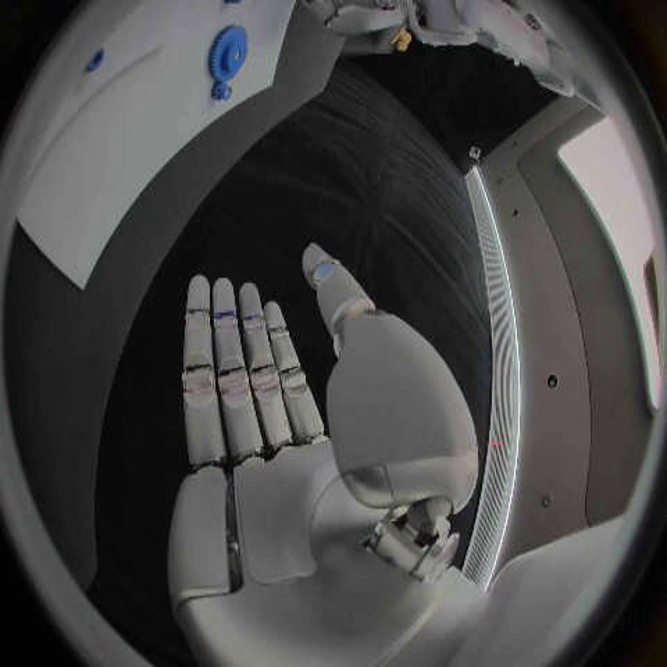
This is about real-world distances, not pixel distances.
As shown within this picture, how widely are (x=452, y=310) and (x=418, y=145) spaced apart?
5.007ft

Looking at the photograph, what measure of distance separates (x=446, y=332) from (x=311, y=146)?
106.0 cm

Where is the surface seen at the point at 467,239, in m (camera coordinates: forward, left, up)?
(1.324, -1.250, 0.671)

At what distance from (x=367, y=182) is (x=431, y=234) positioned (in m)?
0.502

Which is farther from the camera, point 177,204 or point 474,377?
point 474,377

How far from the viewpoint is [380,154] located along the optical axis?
1.027m

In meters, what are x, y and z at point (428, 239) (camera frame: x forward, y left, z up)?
(1.012, -0.625, 0.466)

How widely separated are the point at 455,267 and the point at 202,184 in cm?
139.4

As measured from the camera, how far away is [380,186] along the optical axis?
925 millimetres

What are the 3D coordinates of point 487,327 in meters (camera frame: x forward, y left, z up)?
(1.154, -1.243, 0.037)

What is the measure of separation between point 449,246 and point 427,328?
0.677 meters

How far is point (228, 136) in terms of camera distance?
0.219m

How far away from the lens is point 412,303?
0.825m

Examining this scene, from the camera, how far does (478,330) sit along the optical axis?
1.075 meters

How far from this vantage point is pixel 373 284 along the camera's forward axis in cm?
75.0

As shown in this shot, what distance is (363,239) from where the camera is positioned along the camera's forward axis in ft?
2.556

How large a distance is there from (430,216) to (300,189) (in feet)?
3.064

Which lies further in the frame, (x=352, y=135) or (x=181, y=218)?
(x=352, y=135)

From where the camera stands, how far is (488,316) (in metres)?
1.204

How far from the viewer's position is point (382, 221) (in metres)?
0.862
